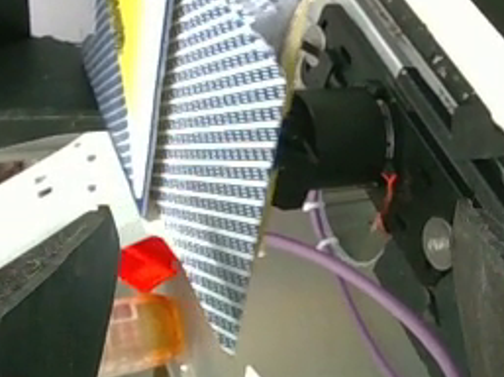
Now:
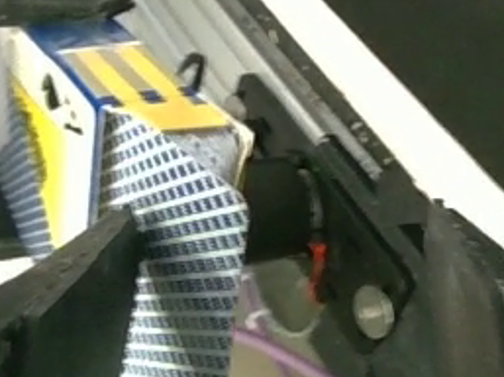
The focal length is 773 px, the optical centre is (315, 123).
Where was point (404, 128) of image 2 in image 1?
[485, 61]
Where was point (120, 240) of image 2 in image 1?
moved
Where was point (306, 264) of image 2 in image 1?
[377, 193]
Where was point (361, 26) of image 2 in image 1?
out of view
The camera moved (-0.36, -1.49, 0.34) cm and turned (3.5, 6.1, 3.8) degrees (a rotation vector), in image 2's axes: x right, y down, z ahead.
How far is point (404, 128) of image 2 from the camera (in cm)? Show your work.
Same point in image 1: (485, 61)
Lens distortion: small
Without the rotation = (485, 61) rotated by (-3.5, -6.1, -3.8) degrees = (397, 101)
Disparity in y = 101 - 128 = -27 px
Pixels from centre = 101 - 123 = -22 px
Depth = (focal length * move down - pixels from centre * move ahead) / disparity = (773 * (-1.49) - (-22) * 0.34) / (-27) = (-1151.77 - (-7.48)) / (-27) = -1144.29 / (-27) = 42.4 cm
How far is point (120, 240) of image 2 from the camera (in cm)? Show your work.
Same point in image 1: it moved, so can't triangulate
Depth by eye ~ 13.0 cm
